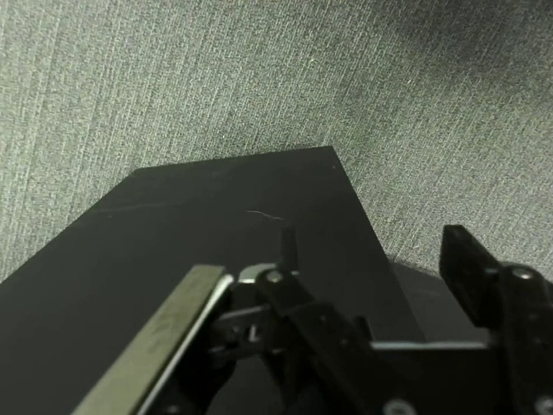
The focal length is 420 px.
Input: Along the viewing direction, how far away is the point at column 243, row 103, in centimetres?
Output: Estimated at 74cm.
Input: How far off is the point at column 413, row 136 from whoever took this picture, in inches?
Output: Looks like 29in.
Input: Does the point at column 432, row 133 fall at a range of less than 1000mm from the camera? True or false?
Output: True.
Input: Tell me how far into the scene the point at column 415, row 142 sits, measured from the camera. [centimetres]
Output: Estimated at 75cm.
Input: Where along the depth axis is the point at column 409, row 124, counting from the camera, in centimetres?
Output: 74cm or so.
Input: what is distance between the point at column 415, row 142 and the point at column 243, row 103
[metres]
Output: I get 0.31m.
